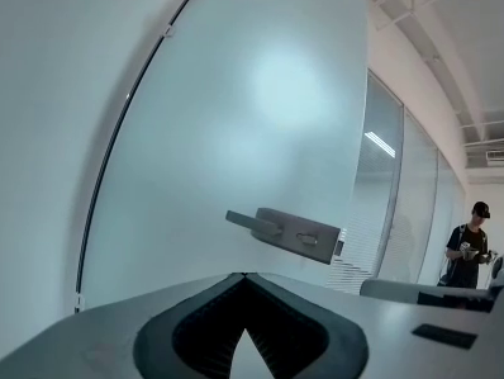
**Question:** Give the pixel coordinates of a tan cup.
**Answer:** This image doesn't seem to have a tan cup in it.

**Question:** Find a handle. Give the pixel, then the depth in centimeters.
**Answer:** (285, 230), 37.7 cm

